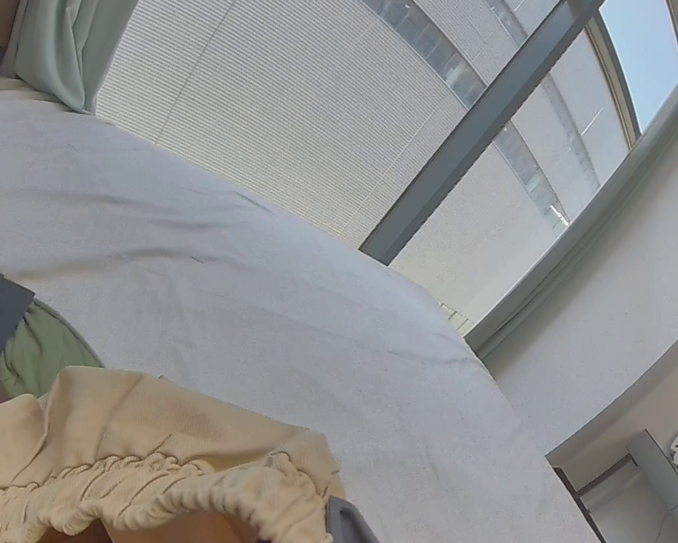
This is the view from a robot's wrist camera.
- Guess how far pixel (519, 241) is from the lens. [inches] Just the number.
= 72.1
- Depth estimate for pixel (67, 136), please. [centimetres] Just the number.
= 61.7
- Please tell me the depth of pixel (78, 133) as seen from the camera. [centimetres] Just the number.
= 66.7
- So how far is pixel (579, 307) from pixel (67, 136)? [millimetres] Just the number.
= 2377
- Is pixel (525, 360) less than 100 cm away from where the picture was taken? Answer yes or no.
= No
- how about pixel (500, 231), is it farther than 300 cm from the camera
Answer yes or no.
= No
